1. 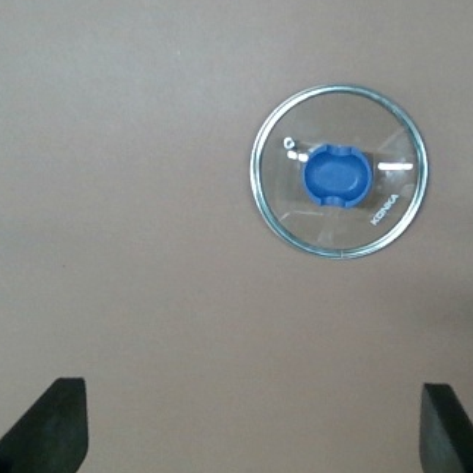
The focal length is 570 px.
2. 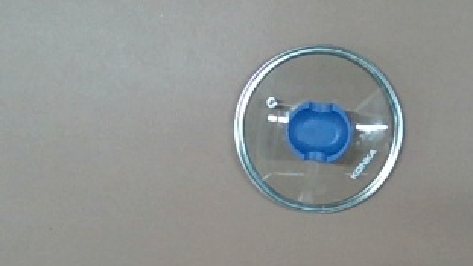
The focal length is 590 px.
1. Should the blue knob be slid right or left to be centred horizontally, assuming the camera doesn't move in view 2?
Left.
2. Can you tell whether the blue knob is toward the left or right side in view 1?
Right.
